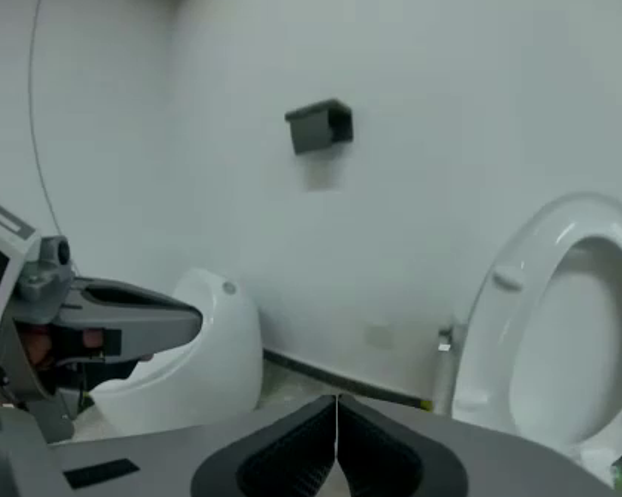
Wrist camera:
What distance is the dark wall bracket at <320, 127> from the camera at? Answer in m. 0.590
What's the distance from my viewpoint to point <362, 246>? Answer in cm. 69.3
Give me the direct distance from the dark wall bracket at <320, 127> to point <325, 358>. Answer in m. 0.868
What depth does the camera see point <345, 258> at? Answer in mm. 735
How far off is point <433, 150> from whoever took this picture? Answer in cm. 52.3
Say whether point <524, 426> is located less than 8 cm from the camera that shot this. no
